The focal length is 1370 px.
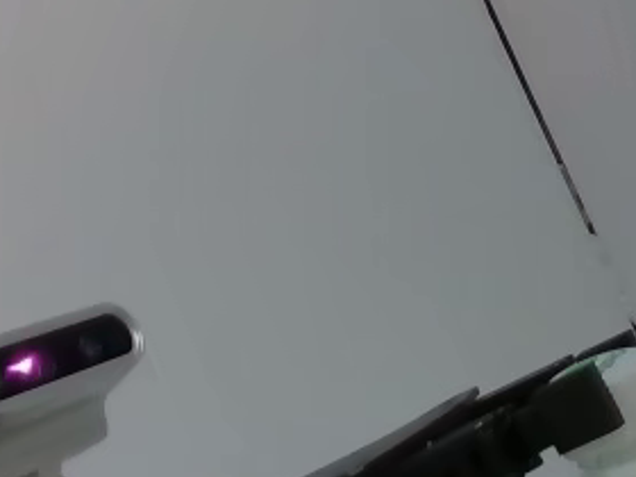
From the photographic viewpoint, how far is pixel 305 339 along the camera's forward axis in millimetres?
878

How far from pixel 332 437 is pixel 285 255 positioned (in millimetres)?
120

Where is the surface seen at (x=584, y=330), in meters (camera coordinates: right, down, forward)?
(0.181, 0.062, 0.922)

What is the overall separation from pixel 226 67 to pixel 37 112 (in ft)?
0.381

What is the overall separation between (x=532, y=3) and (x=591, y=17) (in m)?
0.064

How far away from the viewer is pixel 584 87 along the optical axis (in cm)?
85.5

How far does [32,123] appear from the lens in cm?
84.4

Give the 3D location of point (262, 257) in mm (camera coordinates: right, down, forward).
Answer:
(-35, 12, 874)

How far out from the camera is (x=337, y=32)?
89.1 cm

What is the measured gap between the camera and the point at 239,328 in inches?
34.20

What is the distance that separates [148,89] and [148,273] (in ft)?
0.366

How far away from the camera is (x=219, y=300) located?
2.842 feet

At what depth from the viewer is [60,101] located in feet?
2.782

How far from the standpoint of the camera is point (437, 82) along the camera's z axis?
90.6cm

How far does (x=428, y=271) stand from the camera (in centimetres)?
90.0

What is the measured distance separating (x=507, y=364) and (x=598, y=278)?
8.8cm

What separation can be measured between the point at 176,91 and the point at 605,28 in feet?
0.862

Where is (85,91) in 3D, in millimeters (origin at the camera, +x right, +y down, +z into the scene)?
(-137, -86, 852)
